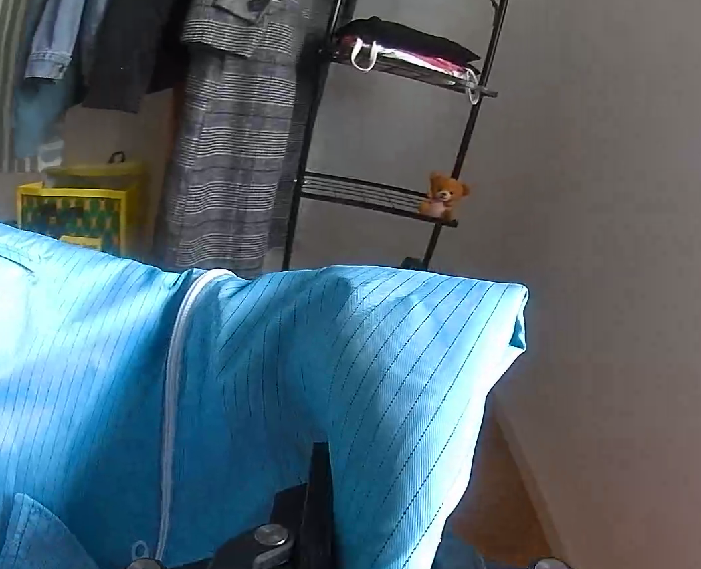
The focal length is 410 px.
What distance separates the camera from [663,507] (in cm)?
53.6

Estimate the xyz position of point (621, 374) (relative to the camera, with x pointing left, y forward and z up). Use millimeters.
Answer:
(-596, 756, -172)

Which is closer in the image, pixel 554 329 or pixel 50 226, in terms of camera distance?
pixel 50 226

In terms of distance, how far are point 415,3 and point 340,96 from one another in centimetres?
37.9

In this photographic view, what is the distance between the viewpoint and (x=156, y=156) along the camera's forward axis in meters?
0.956

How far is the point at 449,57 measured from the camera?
72.7 centimetres

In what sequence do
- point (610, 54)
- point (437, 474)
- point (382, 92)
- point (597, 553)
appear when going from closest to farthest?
point (437, 474) → point (597, 553) → point (610, 54) → point (382, 92)

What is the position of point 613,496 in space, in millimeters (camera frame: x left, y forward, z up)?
(-577, 677, -429)

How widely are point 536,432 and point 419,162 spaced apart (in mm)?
852

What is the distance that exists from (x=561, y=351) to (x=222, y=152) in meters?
0.915

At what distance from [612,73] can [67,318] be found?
1.215 metres

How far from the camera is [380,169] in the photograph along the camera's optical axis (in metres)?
1.239

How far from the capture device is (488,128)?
4.537 ft

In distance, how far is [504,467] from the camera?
1022mm

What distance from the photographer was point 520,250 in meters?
1.212

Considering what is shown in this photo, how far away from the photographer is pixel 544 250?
1098 mm

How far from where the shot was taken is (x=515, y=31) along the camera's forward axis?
1.189 metres

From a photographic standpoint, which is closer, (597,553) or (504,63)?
(597,553)

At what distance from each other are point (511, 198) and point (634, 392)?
29.83 inches

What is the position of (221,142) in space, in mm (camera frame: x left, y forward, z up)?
(224, 688, 260)

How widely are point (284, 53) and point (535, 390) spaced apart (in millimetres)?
1020

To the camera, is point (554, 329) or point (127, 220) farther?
point (554, 329)

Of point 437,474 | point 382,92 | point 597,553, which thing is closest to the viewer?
point 437,474
